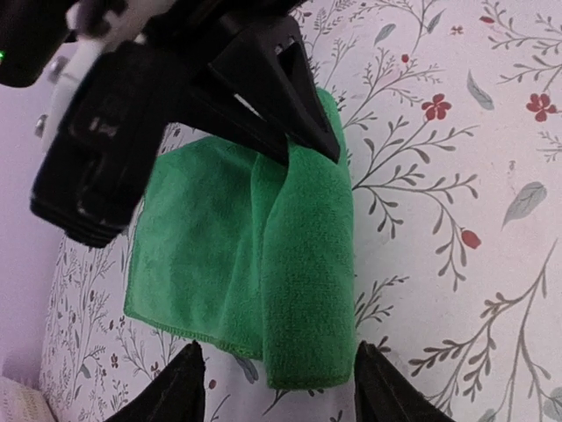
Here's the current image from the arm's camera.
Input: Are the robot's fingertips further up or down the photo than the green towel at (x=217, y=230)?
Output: down
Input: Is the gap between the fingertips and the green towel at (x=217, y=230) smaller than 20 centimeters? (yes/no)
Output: yes
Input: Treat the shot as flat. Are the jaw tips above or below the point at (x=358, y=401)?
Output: above
